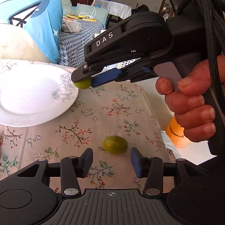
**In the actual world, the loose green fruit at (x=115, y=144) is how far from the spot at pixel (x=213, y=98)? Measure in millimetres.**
140

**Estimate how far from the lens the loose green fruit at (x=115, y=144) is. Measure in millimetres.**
194

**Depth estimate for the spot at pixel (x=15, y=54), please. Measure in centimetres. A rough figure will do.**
32

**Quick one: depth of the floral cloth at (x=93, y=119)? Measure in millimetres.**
248

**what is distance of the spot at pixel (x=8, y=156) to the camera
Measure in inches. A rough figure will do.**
6

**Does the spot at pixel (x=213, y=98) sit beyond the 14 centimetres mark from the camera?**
no

